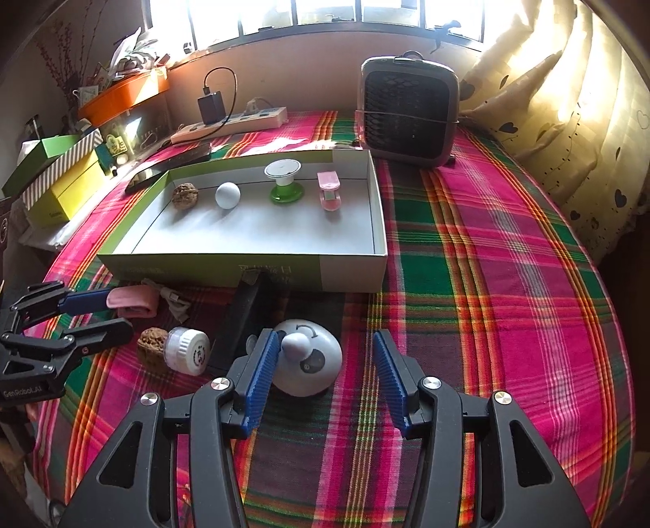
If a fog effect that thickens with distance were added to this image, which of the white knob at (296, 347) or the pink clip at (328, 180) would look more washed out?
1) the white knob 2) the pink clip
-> 2)
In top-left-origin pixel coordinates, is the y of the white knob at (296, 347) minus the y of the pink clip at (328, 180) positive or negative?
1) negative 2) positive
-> 2)
